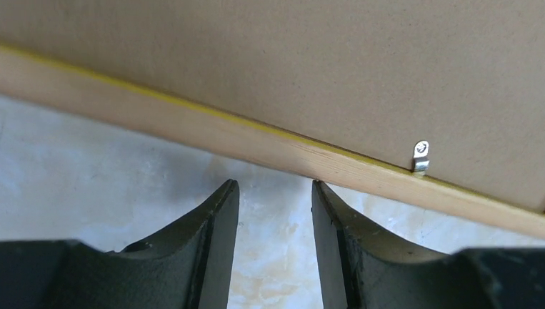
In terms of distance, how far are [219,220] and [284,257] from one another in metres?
0.091

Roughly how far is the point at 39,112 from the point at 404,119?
0.546 feet

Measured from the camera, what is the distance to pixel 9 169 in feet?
0.415

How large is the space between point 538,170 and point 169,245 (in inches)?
9.16

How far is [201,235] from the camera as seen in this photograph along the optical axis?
82 mm

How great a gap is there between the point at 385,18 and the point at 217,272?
0.415ft

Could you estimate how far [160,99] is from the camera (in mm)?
130

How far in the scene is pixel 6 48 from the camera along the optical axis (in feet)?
0.366

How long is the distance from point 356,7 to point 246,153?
0.082m

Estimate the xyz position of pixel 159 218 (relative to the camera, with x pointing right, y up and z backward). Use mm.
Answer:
(-55, -31, -150)

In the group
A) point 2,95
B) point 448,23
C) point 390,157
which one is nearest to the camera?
point 2,95

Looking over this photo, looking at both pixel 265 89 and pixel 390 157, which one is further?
pixel 390 157

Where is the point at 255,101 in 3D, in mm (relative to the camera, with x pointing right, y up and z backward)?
(-8, 24, -141)

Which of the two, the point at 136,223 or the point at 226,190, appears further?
the point at 136,223

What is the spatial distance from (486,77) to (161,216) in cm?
18.2

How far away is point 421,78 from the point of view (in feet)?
0.504

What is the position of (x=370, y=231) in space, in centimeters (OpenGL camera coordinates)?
(2.7, -2.1, -8.5)

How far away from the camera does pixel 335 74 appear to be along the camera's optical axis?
14.4 cm

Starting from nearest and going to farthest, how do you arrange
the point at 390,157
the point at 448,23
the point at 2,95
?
the point at 2,95 → the point at 448,23 → the point at 390,157

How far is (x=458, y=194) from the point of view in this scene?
18.8 centimetres

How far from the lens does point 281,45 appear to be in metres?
0.133

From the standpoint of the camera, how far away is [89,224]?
14.3 centimetres
